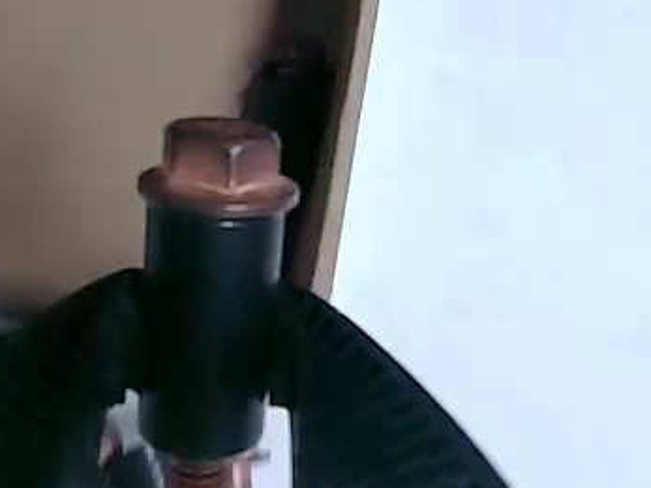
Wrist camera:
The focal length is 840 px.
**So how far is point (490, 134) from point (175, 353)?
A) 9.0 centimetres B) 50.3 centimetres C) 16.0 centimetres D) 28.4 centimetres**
C)

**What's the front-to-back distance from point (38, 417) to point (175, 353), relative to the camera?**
2.7 centimetres

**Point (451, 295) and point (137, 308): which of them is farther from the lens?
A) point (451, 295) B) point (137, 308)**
A)

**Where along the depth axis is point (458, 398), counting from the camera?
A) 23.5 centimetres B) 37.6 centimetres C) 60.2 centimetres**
A)

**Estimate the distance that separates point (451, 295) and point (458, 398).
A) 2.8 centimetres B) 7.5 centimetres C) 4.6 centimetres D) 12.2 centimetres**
A)

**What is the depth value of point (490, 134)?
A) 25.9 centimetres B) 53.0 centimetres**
A)

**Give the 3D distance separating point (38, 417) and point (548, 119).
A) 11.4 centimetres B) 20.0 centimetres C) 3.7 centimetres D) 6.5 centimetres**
B)

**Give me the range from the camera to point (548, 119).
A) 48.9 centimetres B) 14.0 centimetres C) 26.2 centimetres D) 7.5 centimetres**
C)

